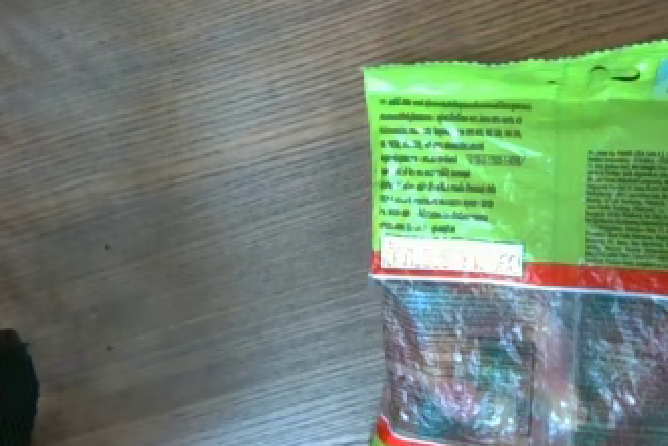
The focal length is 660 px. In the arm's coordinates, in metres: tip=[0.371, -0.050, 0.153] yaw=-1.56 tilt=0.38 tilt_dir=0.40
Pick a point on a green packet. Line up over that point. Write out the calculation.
Green packet: at (573, 169)
Spot straight below the gripper: (423, 193)
Gap right in the image ≈ 0.050 m
Gap up in the image ≈ 0.010 m
Image right, in the arm's axes = (cos(yaw), sin(yaw)) = (cos(-1.56), sin(-1.56)) = (0.011, -1.000)
Image up, in the arm's axes = (-sin(yaw), cos(yaw)) = (1.000, 0.011)
Move = gap right × image right + gap up × image up = 0.050 × (0.011, -1.000) + 0.010 × (1.000, 0.011) = (0.011, -0.050) m
Goal = tip + move = (0.371, -0.050) + (0.011, -0.050) = (0.382, -0.100) m
Distance to move = √(0.011² + (-0.050)²) = 0.051 m
Lined up to begin with (within 0.02 m)? 0.051 ≥ 0.02, so no
